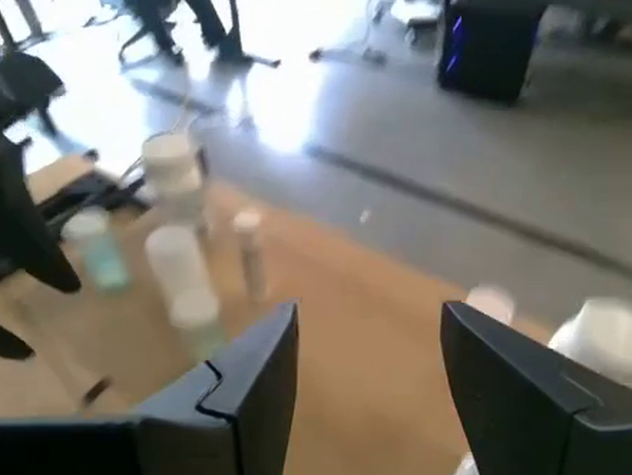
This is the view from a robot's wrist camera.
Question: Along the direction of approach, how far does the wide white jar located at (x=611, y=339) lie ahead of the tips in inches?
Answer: Approximately 3.7 inches

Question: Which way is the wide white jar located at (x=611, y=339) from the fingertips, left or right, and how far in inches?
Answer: 4.9 inches to the right

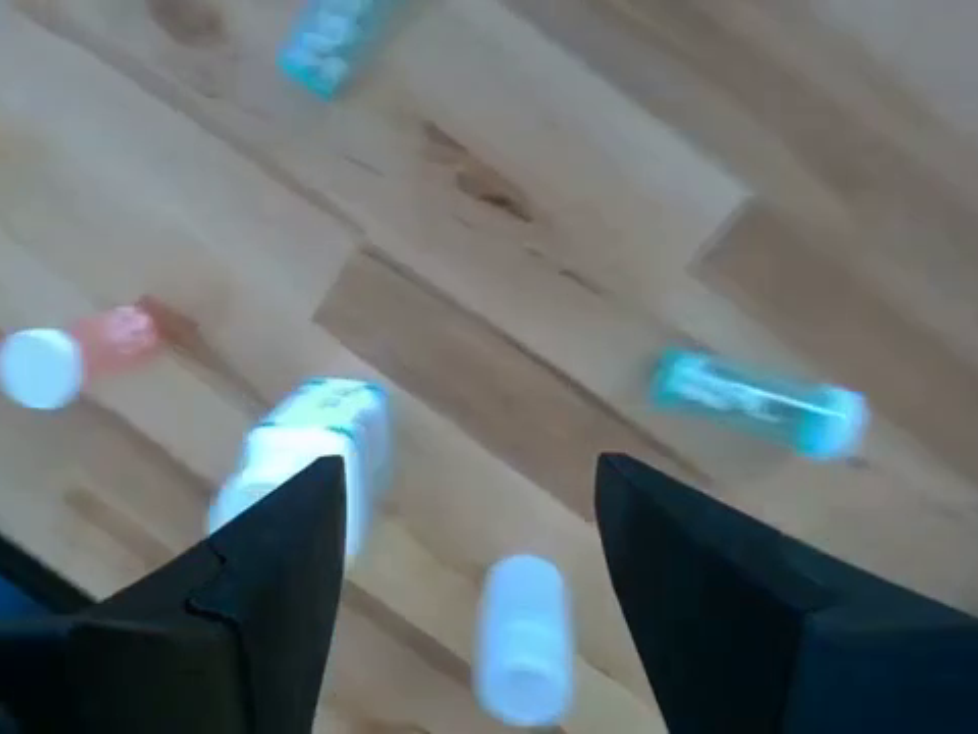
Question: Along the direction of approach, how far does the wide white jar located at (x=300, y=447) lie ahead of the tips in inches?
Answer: Approximately 3.4 inches

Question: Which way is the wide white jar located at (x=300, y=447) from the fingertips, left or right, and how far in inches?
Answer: 1.9 inches to the left

